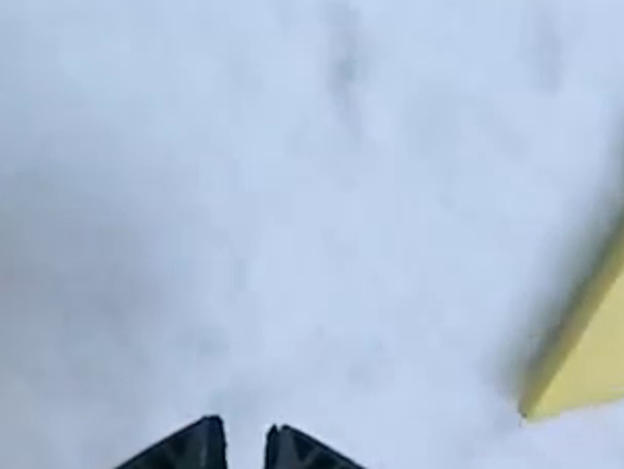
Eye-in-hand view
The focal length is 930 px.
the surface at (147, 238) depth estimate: 6.4 inches
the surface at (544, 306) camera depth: 6.2 inches
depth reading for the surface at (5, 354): 6.6 inches
